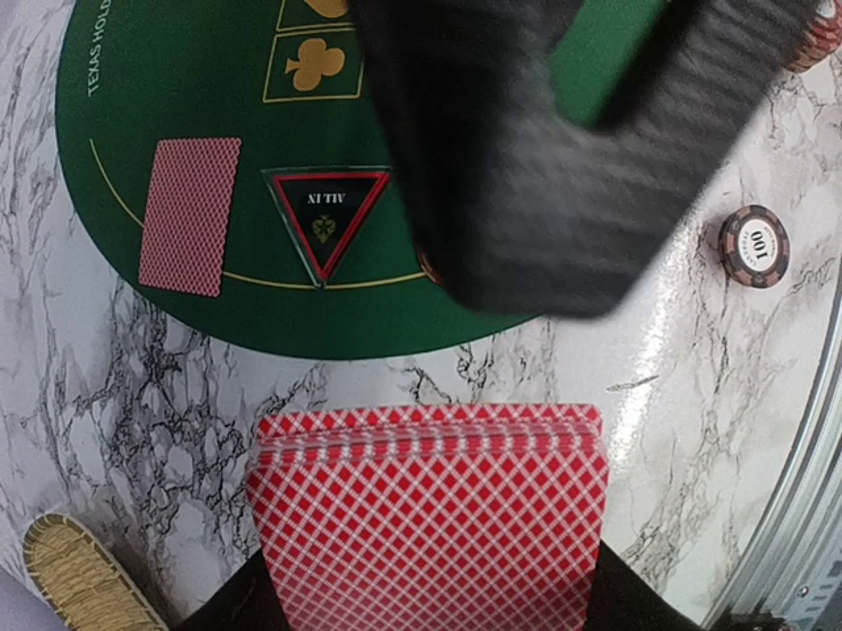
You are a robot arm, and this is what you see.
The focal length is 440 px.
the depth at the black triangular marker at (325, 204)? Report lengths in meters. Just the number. 0.207
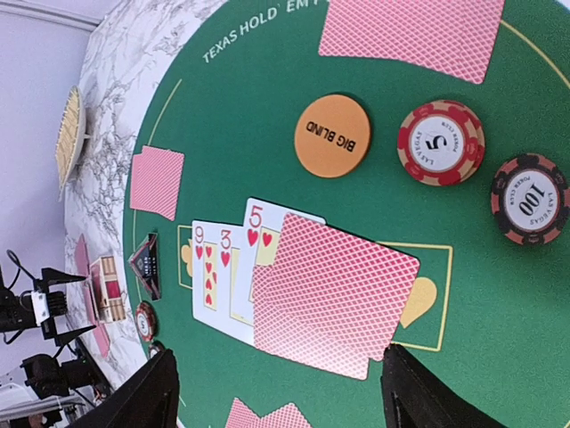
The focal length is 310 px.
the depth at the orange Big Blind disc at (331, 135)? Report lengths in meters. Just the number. 0.170
